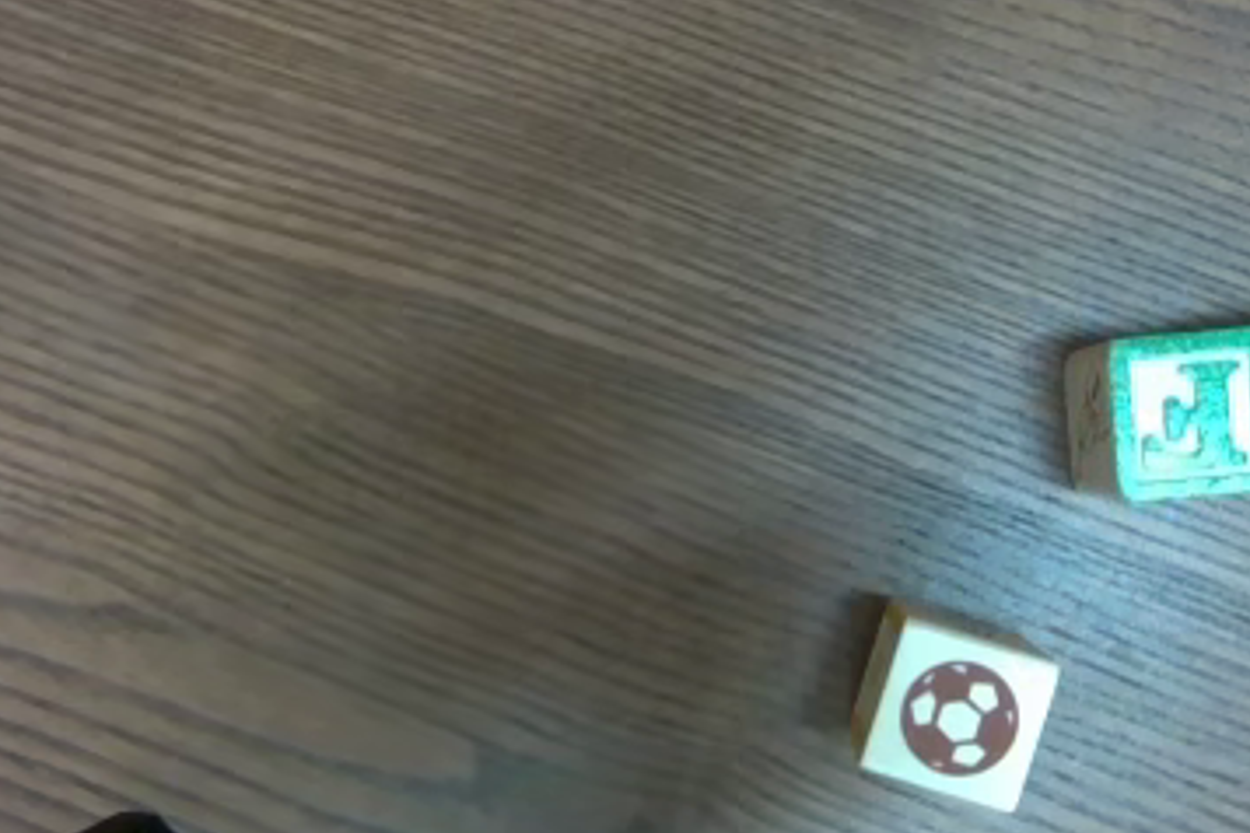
Question: Would moving the green-faced cube seen at (1171, 393) a bit to the left, as the camera sees it, bring it sideways closer to the ball-marked cube seen at (954, 705)?
Answer: Yes.

Question: If someone said the ball-marked cube seen at (954, 705) is to the right of the green-faced cube seen at (1171, 393) in this photo, would they be wrong?
Answer: Yes.

Question: With y growing downward, would a filter keeping objects whose y is smaller than the y of the ball-marked cube seen at (954, 705) keep the green-faced cube seen at (1171, 393)?
Answer: Yes.

